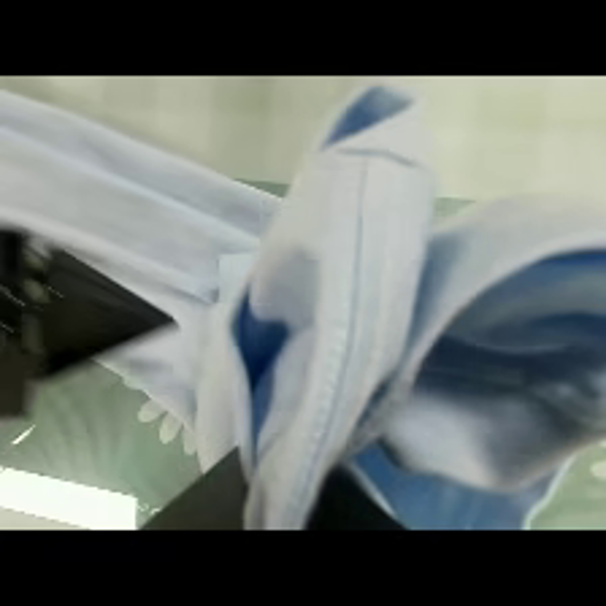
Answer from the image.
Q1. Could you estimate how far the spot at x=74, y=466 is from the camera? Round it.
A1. ~50 cm

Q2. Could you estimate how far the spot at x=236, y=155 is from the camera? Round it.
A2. ~40 cm

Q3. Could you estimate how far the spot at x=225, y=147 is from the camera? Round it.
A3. ~41 cm

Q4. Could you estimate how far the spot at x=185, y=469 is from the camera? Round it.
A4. ~47 cm

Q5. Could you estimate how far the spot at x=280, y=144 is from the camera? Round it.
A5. ~40 cm

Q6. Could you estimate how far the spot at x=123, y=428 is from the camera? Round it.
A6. ~48 cm

